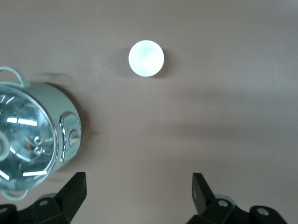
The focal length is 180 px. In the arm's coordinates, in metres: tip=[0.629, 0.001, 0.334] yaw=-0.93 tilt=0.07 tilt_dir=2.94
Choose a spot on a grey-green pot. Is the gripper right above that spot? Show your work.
Grey-green pot: at (32, 135)
Going straight down, the gripper lands at: (153, 119)
Offset right in the picture ≈ -0.313 m
Offset up in the picture ≈ -0.028 m
Picture right, in the arm's axes = (cos(yaw), sin(yaw)) = (cos(-0.93), sin(-0.93)) = (0.598, -0.802)
Picture up, in the arm's axes = (-sin(yaw), cos(yaw)) = (0.802, 0.598)
Move = offset right · picture right + offset up · picture up = -0.313 · (0.598, -0.802) + (-0.028) · (0.802, 0.598) = (-0.210, 0.234) m
Goal = tip + move = (0.629, 0.001) + (-0.210, 0.234) = (0.419, 0.235) m
Distance to move = √((-0.210)² + 0.234²) = 0.314 m
Lined up (within 0.02 m)? 0.314 ≥ 0.02, so no
